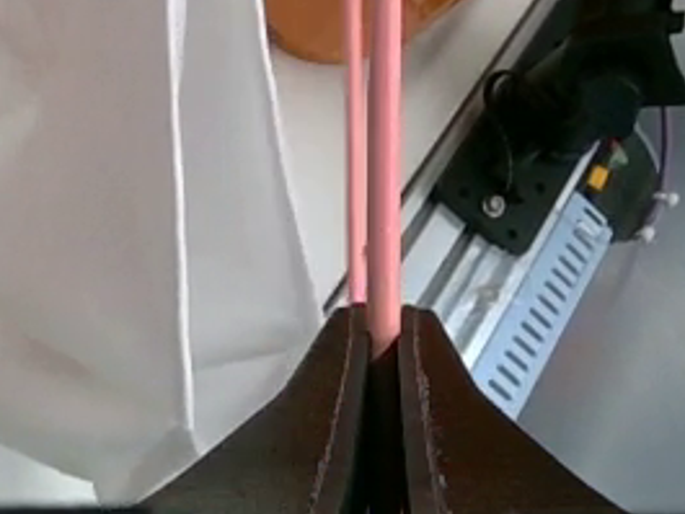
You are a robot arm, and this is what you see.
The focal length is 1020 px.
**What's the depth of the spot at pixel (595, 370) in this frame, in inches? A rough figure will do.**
Roughly 25 in.

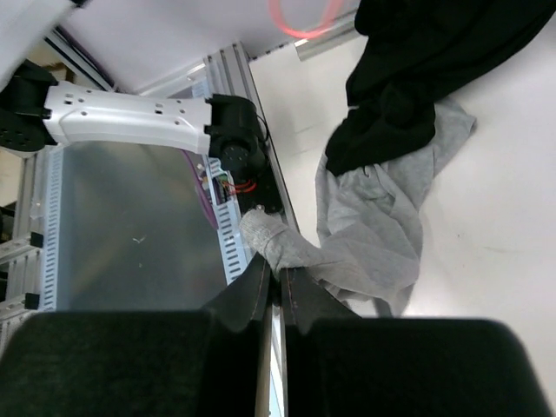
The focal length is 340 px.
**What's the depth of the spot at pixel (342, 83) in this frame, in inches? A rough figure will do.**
Roughly 23 in.

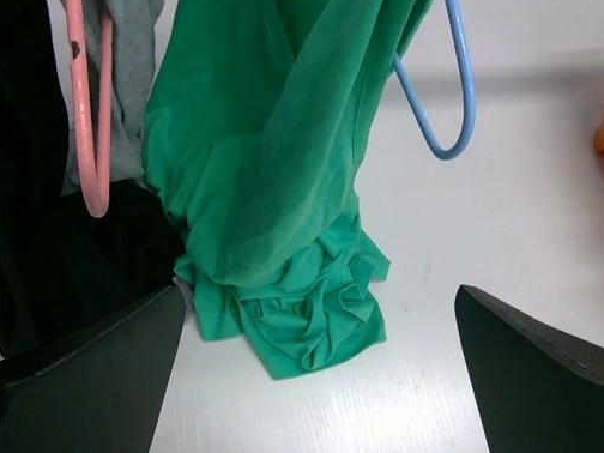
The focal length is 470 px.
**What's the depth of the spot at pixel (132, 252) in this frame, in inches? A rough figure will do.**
Roughly 15 in.

